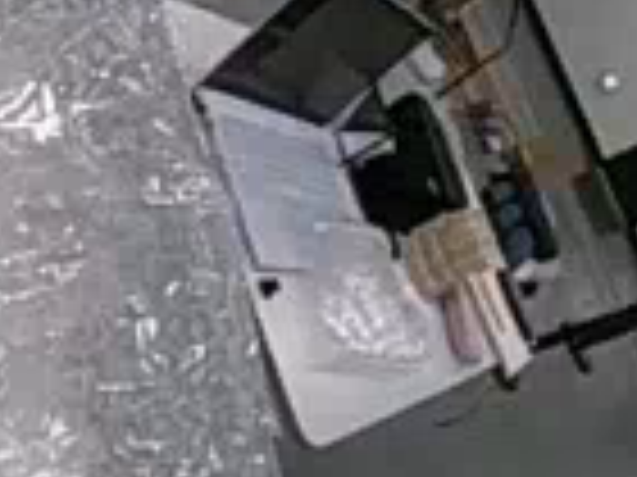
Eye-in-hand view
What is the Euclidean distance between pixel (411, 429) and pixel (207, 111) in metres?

The straight-line distance between pixel (411, 429) and pixel (207, 111) is 2.39 m.

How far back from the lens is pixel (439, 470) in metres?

The camera's distance to pixel (439, 470) comes out to 3.47 m.

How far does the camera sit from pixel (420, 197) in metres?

Seen from the camera, pixel (420, 197) lies at a depth of 1.61 m.

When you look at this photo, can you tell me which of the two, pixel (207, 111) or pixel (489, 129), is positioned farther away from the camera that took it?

Of pixel (207, 111) and pixel (489, 129), the camera is farther from pixel (489, 129).

